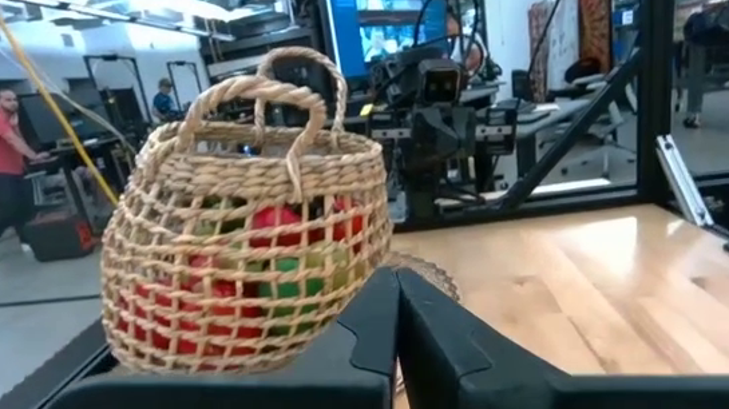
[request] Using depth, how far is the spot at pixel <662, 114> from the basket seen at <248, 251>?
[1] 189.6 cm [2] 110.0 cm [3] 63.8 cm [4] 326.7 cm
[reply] 3
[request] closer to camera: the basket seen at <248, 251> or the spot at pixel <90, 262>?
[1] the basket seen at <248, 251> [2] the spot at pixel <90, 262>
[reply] 1
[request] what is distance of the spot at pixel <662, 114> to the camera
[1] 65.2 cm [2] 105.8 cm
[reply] 1
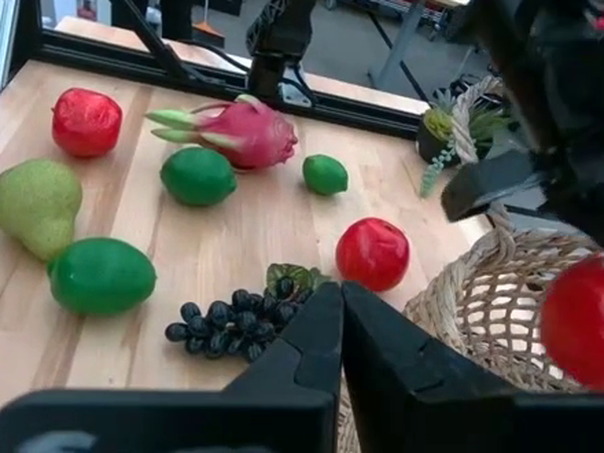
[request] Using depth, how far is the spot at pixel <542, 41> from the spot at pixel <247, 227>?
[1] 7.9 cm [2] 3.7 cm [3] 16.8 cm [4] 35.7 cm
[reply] 4
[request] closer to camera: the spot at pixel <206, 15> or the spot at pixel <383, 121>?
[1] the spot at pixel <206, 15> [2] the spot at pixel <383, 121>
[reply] 2
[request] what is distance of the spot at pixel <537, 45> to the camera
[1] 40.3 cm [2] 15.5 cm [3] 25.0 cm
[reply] 3
